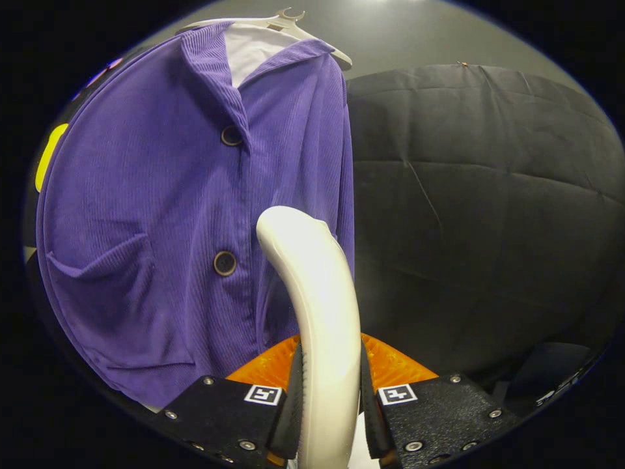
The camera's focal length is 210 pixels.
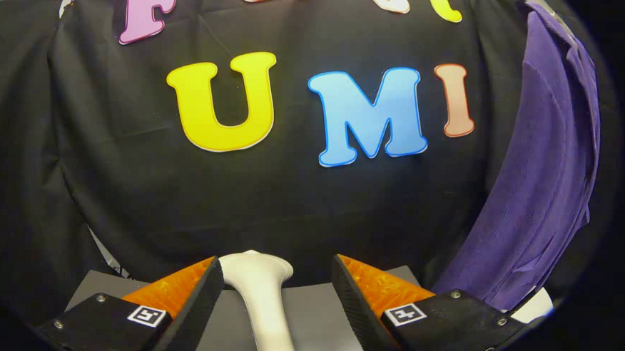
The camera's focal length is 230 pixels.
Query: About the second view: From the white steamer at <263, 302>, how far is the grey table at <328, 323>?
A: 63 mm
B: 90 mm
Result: B
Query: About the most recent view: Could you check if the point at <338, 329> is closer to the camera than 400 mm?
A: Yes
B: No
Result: A
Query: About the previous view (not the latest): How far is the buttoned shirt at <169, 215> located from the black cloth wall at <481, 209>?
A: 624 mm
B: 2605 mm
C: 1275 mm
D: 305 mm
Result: A
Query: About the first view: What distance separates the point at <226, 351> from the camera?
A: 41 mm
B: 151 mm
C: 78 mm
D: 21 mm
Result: B
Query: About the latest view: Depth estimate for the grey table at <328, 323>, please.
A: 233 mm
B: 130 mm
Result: A
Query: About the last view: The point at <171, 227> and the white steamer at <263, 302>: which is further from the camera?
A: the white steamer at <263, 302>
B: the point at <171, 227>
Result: B
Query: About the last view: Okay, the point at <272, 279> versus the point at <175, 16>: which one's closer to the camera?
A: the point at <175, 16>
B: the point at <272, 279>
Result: B
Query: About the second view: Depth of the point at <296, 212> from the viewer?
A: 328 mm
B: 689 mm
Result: B
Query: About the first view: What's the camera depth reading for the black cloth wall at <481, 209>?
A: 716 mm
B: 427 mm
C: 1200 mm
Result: B
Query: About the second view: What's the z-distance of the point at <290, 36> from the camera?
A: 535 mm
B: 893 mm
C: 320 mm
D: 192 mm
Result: A
